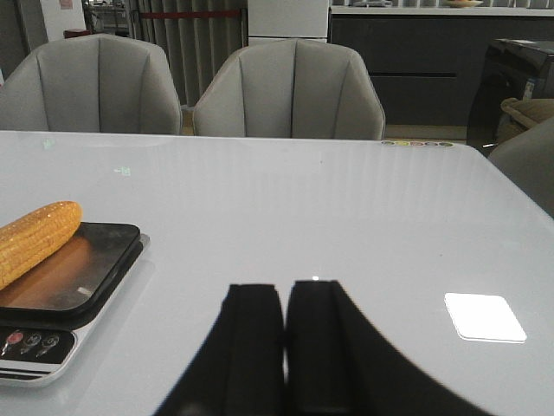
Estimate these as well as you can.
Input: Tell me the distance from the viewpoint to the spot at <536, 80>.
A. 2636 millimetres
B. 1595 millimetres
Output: B
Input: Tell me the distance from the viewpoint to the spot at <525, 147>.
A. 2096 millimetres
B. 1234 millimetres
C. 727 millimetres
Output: C
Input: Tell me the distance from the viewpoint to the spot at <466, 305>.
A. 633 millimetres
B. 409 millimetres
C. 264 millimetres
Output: B
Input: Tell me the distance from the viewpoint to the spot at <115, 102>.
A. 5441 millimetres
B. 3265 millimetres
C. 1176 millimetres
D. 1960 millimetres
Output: C
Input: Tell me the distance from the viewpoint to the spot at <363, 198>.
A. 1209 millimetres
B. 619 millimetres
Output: B
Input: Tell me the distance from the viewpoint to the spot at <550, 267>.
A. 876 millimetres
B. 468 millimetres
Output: B
